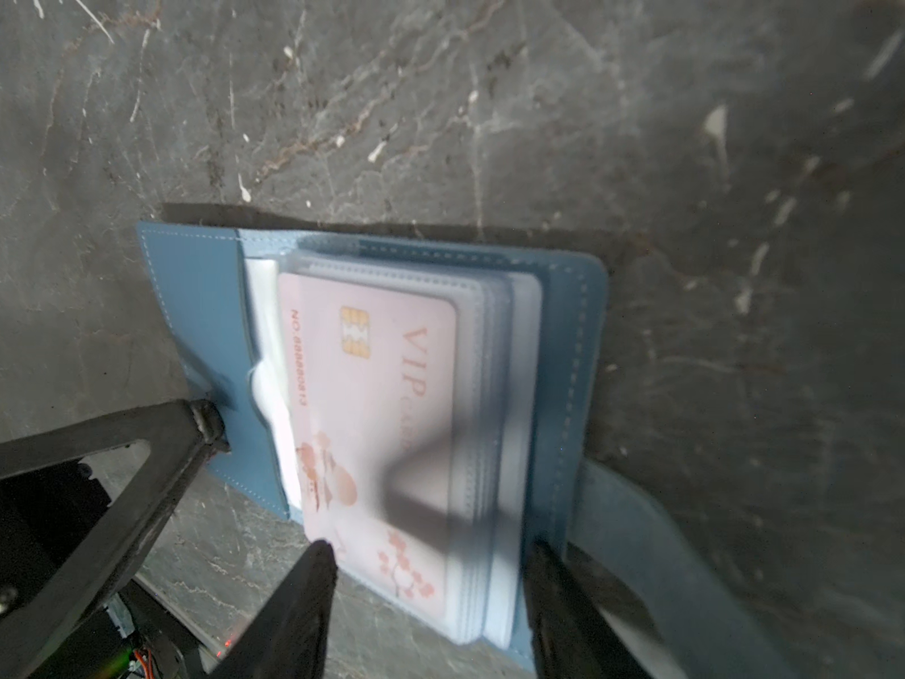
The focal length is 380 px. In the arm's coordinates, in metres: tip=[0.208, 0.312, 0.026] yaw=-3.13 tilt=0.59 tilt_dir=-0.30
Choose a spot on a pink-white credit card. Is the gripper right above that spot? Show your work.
Pink-white credit card: at (369, 379)
Where the gripper would land: (434, 551)
Gap right in the image: about -0.018 m
Gap up in the image: about 0.040 m
Image right, in the arm's axes = (cos(yaw), sin(yaw)) = (cos(-3.13), sin(-3.13)) = (-1.000, -0.012)
Image up, in the arm's axes = (-sin(yaw), cos(yaw)) = (0.012, -1.000)
Move = gap right * image right + gap up * image up = -0.018 * (-1.000, -0.012) + 0.040 * (0.012, -1.000) = (0.018, -0.040) m
Target = tip + move = (0.208, 0.312) + (0.018, -0.040) = (0.226, 0.272) m
Distance to move = sqrt(0.018^2 + (-0.040)^2) = 0.044 m
Lined up (within 0.02 m)? 0.044 >= 0.02, so no
